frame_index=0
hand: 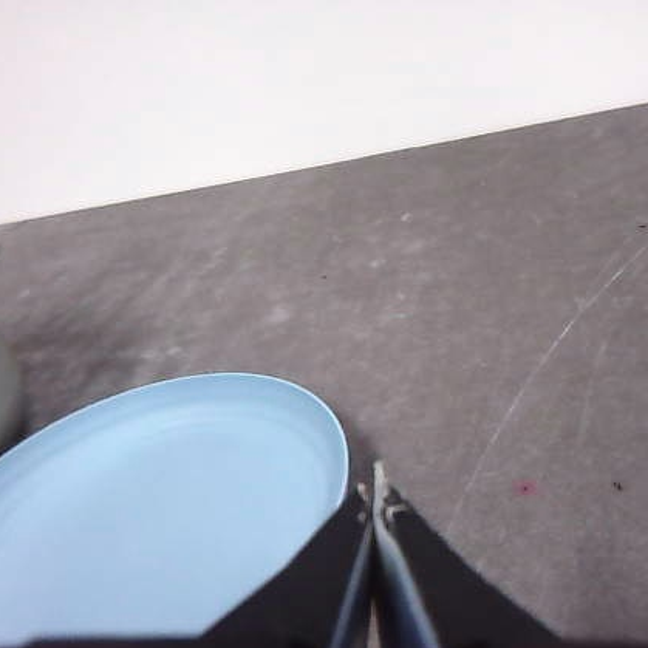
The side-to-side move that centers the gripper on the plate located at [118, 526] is 4.7 in left.
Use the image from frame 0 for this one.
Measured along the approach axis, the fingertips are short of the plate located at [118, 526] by 6.3 in.
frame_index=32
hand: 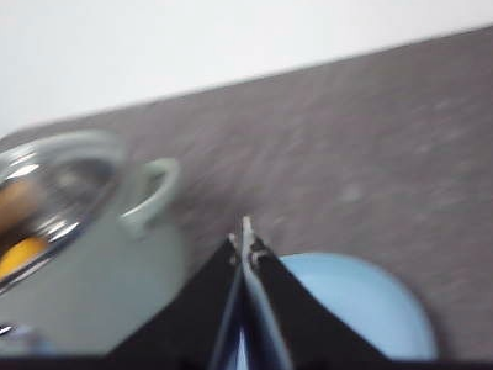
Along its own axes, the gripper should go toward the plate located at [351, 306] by 3.1 in right and 7.3 in down.
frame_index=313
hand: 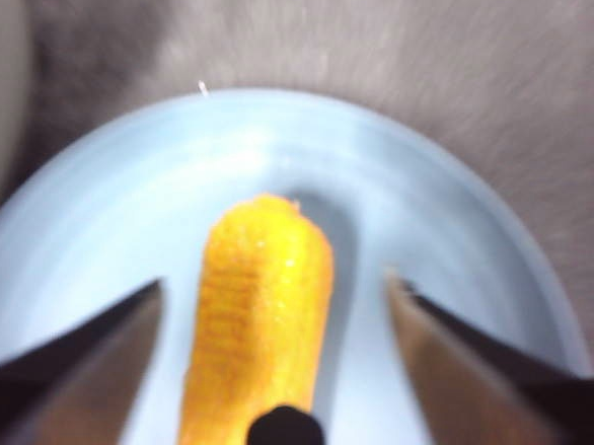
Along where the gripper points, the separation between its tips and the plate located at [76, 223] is 1.4 in.
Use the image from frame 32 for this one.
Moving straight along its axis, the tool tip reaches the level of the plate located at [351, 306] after 8.6 in.
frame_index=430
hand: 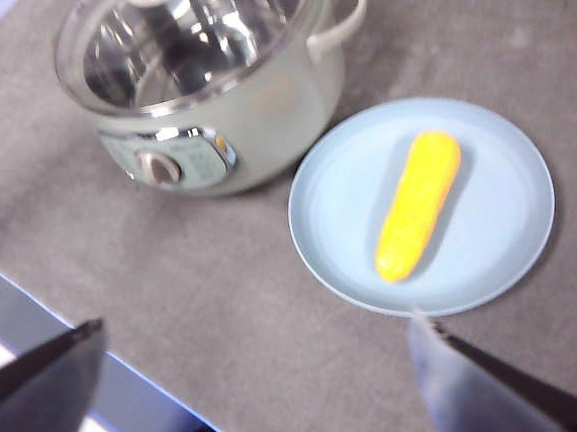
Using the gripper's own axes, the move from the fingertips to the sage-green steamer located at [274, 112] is 0.4 in right, 1.5 in up and 10.1 in forward.
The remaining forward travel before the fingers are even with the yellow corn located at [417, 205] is 8.5 in.
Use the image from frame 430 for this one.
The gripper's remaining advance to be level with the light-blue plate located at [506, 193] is 9.3 in.
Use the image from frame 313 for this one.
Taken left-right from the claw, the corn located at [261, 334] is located 0.2 in left.
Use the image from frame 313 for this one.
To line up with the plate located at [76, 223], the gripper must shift left.
